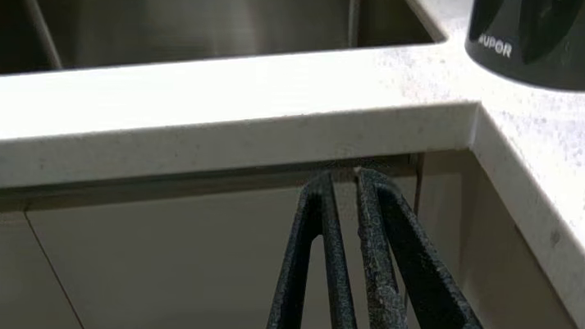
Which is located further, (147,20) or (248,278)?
(147,20)

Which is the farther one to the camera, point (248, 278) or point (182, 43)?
point (182, 43)

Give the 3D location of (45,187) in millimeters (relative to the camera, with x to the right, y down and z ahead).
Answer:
(-182, 18, 395)

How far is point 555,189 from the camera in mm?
292

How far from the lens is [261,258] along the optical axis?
0.46 m

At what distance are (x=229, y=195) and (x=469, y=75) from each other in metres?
0.20

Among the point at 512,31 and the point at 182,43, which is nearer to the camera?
the point at 512,31

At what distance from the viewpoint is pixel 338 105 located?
14.66 inches

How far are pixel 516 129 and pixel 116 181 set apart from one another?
0.925ft

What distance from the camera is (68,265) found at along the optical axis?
1.469ft

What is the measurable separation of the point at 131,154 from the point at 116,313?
194 mm

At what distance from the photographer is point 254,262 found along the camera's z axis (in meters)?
0.46

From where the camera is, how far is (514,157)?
0.32 metres

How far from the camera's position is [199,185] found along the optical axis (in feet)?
1.34

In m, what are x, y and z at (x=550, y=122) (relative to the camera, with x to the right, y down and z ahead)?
(0.170, -0.027, 0.346)

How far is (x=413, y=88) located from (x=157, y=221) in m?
0.23

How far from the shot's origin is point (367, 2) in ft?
2.50

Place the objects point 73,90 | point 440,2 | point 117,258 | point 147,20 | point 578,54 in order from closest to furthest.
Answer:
point 578,54 < point 73,90 < point 117,258 < point 440,2 < point 147,20

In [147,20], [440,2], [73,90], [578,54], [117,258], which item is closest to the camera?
[578,54]

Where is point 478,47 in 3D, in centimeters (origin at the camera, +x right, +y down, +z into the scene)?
(14.3, -8.9, 41.0)

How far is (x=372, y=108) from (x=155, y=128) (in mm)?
147

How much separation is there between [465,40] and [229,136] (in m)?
0.21

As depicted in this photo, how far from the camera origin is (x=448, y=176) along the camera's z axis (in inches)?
16.70
